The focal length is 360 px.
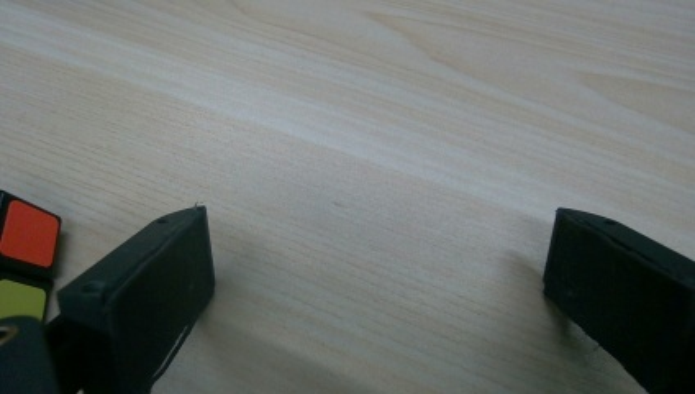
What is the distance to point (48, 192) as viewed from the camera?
111 mm

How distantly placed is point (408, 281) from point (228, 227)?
2.15 inches

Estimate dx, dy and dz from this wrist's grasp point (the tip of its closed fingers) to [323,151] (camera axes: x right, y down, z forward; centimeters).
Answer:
(-1.6, -2.1, 0.6)

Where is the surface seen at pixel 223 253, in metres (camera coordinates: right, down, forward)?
(-0.035, 0.016, 0.102)

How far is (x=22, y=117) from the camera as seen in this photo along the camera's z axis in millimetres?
125

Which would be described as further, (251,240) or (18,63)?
(18,63)

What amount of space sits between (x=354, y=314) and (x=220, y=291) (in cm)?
3.7

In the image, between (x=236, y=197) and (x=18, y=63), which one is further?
(x=18, y=63)

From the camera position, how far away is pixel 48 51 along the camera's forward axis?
5.54 inches

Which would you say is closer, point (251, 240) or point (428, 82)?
point (251, 240)

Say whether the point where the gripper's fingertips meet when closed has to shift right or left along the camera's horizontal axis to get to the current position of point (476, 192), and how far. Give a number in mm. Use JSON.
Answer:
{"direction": "right", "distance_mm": 32}

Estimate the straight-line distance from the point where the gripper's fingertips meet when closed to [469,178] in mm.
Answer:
33

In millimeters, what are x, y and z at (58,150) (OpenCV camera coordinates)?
(-97, -16, 119)

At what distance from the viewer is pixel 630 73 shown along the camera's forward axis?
0.135 m

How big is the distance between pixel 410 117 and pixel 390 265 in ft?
0.177

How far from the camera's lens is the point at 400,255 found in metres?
0.102

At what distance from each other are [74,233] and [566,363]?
5.52 inches

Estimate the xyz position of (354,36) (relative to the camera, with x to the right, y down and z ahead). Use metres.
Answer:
(0.003, -0.065, 0.144)

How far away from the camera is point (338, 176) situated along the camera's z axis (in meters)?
0.114

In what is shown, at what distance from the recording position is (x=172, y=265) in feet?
0.216

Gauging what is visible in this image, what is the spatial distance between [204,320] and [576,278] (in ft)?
0.296

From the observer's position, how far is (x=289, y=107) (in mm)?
127

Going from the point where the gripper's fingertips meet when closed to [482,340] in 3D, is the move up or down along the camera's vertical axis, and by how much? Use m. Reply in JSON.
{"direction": "down", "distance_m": 0.030}

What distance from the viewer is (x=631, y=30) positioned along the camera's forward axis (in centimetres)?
14.6
